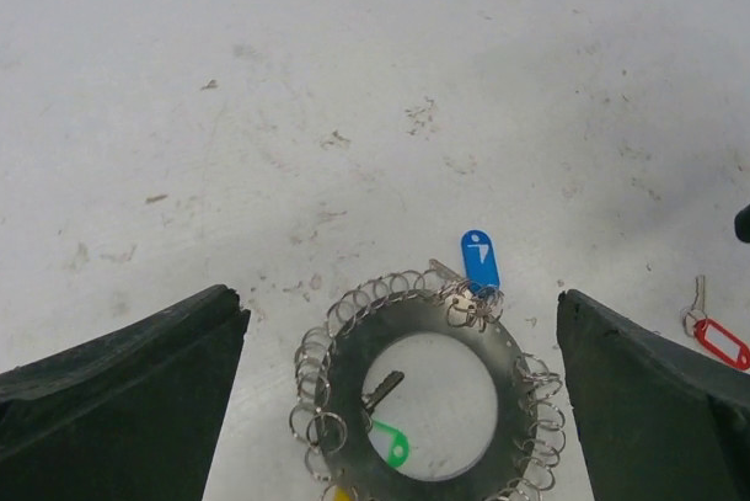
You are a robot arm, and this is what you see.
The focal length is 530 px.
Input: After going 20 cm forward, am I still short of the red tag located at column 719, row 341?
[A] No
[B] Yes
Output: [A] No
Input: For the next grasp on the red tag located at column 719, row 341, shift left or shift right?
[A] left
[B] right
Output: [B] right
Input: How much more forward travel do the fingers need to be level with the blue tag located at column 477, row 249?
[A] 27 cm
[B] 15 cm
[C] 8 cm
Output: [B] 15 cm
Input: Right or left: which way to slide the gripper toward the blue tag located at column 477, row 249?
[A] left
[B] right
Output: [B] right
